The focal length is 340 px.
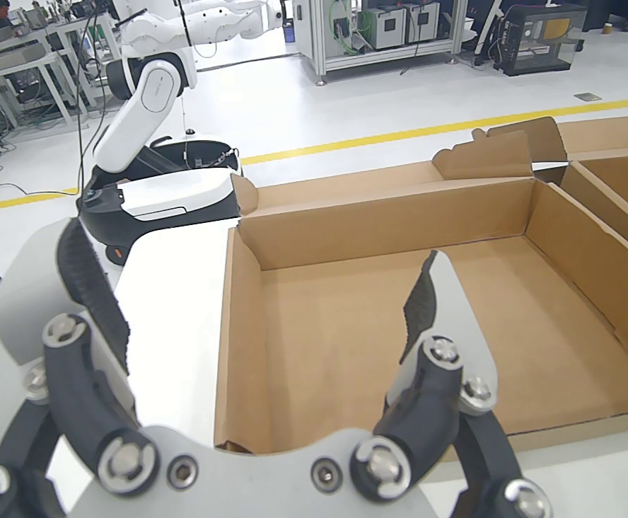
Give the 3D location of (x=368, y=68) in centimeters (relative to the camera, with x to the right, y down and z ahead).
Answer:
(47.9, -163.8, 290.5)

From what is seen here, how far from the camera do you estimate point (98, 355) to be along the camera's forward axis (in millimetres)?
72

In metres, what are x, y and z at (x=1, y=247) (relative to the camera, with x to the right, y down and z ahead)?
(-1.723, -0.052, 1.568)

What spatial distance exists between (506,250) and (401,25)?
2987mm

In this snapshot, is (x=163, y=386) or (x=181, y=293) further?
(x=181, y=293)

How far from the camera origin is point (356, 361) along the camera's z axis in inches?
11.92

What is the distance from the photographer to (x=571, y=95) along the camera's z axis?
2273mm

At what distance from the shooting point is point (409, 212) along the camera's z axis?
373 millimetres

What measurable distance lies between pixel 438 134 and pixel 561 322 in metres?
1.926

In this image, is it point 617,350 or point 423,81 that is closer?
point 617,350

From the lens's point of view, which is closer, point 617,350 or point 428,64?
point 617,350

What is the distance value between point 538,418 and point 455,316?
217mm

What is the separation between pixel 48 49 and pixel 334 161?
9.137 feet

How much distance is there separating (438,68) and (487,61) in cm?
44.7

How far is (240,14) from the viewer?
0.875 meters

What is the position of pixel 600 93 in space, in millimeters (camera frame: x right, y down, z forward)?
(1825, -1048, 2279)

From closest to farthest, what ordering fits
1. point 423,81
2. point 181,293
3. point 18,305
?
point 18,305 < point 181,293 < point 423,81

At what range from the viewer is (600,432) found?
0.255 meters

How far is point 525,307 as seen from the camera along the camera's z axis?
0.332 metres

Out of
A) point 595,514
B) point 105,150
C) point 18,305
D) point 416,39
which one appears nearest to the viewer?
point 18,305

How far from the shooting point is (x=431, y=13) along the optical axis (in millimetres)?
2703

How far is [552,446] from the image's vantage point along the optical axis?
255 millimetres

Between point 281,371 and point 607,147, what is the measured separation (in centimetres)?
61.1
